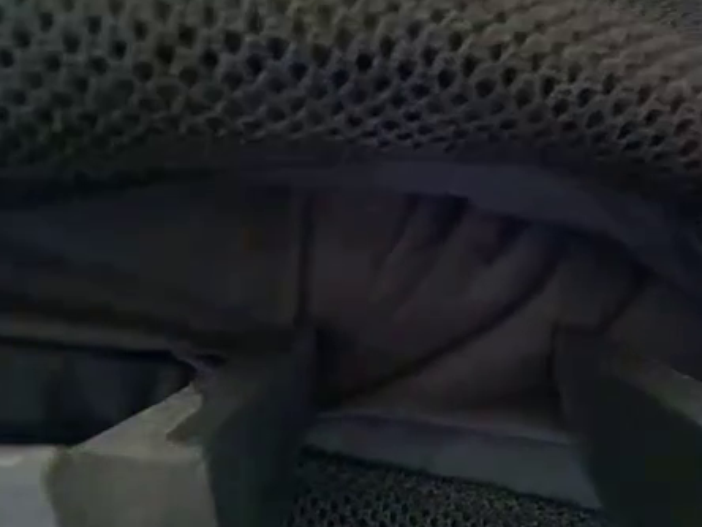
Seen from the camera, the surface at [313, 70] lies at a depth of 6.7 centimeters.
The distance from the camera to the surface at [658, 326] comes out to 10.3 centimeters.
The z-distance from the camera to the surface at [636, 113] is 7.0 centimeters.
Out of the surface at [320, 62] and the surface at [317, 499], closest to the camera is the surface at [320, 62].
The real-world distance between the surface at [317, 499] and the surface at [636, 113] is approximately 8.8 centimeters.
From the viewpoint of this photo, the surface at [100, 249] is 9.4 centimeters away.
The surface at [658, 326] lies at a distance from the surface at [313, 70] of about 8.7 centimeters.
